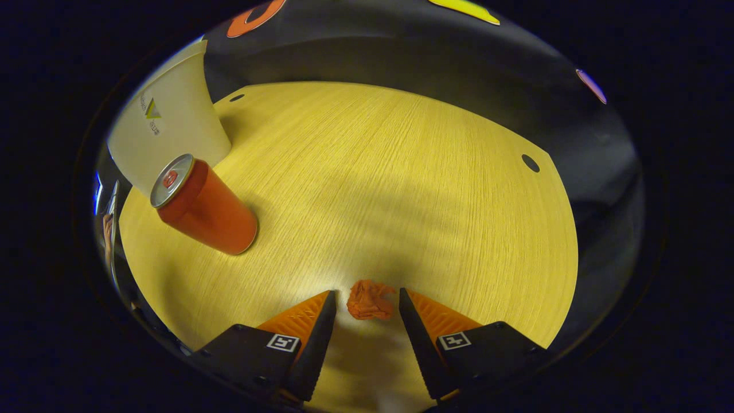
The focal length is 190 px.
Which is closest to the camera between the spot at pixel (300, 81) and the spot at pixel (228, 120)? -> The spot at pixel (228, 120) is the nearer one.
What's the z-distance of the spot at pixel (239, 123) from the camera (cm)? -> Maybe 27.4 centimeters.
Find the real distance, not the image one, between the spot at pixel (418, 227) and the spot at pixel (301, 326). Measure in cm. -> About 15.1 centimeters.
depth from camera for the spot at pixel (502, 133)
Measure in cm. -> That's 29.8 centimeters.
